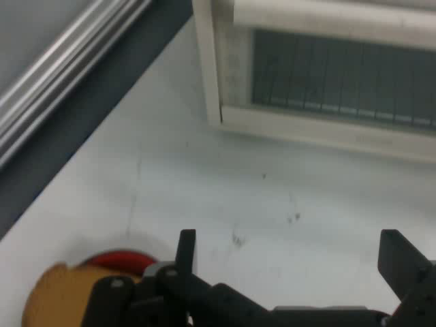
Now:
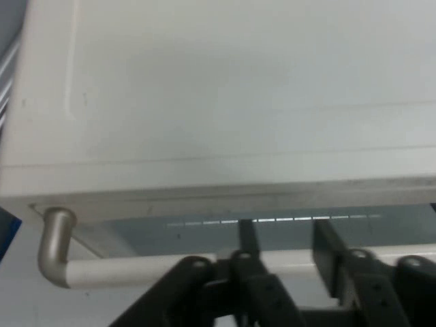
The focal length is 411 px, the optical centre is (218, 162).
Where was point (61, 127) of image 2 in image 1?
out of view
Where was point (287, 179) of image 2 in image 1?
out of view
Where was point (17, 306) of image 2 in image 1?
[125, 134]
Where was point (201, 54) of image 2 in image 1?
out of view
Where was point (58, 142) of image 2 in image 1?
out of view
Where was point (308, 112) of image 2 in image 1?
out of view
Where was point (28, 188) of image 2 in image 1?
out of view
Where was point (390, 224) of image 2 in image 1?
out of view
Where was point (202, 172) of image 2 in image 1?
out of view
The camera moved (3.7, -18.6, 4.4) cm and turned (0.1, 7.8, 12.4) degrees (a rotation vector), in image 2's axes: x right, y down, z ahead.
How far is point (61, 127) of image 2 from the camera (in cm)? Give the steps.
Same point in image 1: out of view, so can't triangulate
Depth by eye ≈ 29.3 cm
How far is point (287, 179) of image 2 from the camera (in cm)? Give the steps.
Same point in image 1: out of view, so can't triangulate
Depth by eye ≈ 27.1 cm
